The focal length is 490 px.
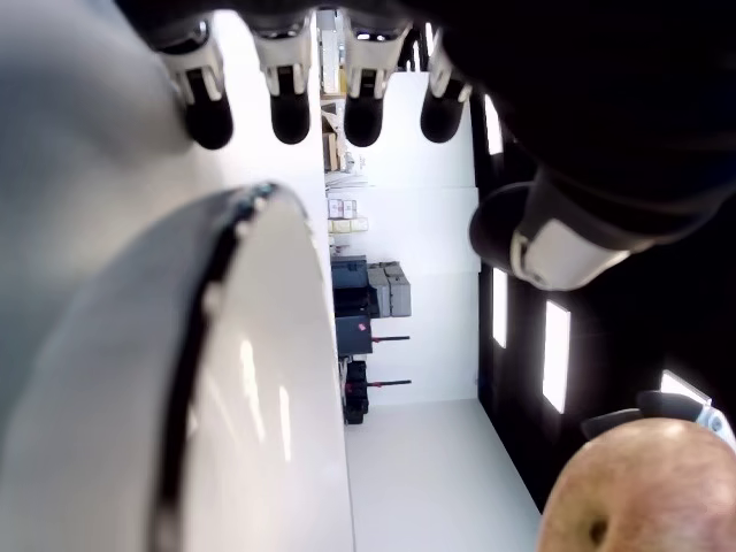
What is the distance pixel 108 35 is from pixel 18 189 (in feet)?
0.12

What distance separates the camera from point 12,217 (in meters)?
0.05

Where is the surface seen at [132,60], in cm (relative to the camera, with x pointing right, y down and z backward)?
(-4.6, -4.3, -7.8)

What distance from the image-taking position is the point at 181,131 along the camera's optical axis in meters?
0.11

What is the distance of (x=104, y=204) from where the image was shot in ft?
0.24

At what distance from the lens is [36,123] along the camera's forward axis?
0.165ft

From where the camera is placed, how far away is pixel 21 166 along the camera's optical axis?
0.158 feet

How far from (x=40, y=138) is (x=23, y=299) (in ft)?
0.07

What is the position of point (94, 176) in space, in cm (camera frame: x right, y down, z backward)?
(-4.5, -1.7, -6.9)

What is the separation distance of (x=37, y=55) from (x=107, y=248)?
3.7cm

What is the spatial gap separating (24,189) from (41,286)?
0.045ft

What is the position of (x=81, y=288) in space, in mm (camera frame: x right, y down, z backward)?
(-44, 2, -64)

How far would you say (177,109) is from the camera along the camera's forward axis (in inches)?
4.22

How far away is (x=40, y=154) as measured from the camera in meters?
0.05

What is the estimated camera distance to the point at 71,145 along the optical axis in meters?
0.06

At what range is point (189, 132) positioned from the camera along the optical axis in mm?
115
